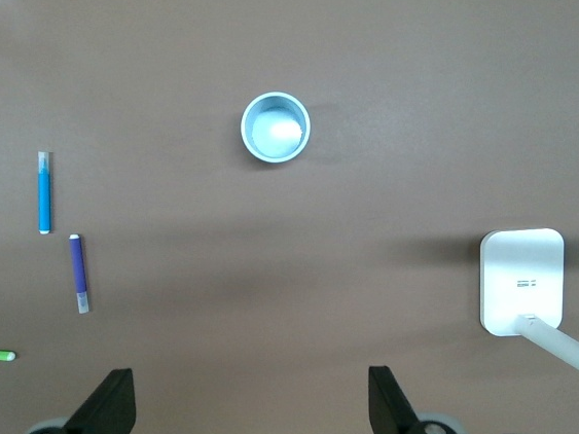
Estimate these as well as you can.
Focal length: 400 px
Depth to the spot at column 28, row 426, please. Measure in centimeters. roughly 68.8cm
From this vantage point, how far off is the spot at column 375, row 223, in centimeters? roughly 63.2cm
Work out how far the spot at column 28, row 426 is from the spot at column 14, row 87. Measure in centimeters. roughly 58.8cm
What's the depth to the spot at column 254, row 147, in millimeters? roughly 580mm
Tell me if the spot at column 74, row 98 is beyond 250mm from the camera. yes
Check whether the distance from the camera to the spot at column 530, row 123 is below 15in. no
